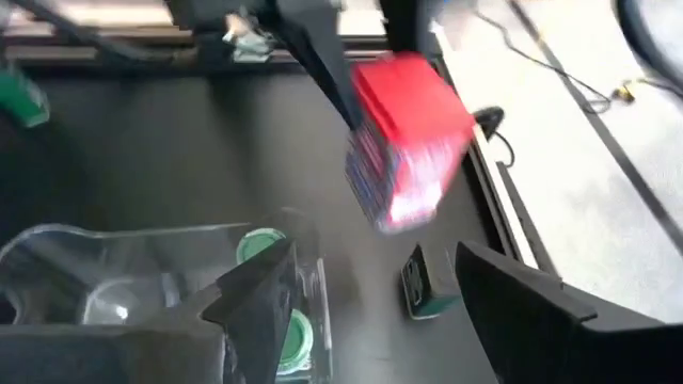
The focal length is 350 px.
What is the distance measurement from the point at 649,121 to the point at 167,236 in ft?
7.423

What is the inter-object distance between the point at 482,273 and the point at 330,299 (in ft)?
1.087

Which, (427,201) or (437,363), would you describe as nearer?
(427,201)

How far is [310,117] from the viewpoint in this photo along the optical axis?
0.542 meters

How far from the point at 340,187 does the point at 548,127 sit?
159.8 centimetres

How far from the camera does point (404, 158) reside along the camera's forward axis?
0.595ft

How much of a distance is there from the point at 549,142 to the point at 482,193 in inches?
55.25

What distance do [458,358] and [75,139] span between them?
58.1 centimetres

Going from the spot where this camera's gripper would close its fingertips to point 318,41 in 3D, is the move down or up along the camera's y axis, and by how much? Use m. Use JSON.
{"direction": "up", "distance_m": 0.096}

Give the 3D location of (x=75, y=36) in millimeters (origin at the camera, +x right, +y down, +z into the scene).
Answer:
(-389, -226, 492)

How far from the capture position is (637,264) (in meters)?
1.281

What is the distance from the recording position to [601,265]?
1271 mm

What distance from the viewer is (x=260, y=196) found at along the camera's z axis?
461 mm

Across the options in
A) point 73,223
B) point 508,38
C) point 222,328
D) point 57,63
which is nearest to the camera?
point 222,328

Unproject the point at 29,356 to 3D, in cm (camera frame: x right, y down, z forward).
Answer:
(-3.3, 1.7, 3.6)

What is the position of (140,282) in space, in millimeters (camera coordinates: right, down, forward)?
(-226, 97, 376)

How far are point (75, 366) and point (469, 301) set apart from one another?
0.089m

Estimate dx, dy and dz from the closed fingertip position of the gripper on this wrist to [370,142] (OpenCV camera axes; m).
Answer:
(0.004, -0.049, 0.095)

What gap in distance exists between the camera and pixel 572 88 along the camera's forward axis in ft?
6.140

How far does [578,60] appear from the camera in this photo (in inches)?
78.74

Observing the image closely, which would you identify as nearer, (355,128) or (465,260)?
(465,260)

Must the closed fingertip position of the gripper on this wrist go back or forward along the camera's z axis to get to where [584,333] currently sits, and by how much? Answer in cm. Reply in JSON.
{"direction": "back", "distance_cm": 5.3}

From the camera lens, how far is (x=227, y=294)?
0.227 ft

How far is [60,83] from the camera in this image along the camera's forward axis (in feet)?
1.799

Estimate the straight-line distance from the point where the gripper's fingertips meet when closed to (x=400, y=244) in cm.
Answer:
34.1

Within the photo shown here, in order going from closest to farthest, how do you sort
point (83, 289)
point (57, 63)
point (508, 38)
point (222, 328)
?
point (222, 328) → point (83, 289) → point (57, 63) → point (508, 38)

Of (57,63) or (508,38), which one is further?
(508,38)
